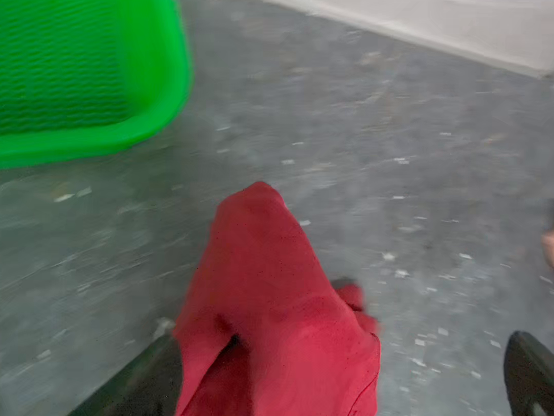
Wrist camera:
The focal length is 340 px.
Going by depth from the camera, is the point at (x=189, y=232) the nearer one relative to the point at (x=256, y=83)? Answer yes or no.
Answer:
Yes.
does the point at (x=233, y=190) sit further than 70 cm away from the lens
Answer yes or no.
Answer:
No.
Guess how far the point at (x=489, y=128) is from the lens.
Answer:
52.7 cm.
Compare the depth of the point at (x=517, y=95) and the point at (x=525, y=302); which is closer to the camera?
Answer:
The point at (x=525, y=302).
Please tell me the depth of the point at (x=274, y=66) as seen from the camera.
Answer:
43.3 cm.
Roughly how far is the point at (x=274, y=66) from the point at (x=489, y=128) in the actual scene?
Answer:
38.5 cm.
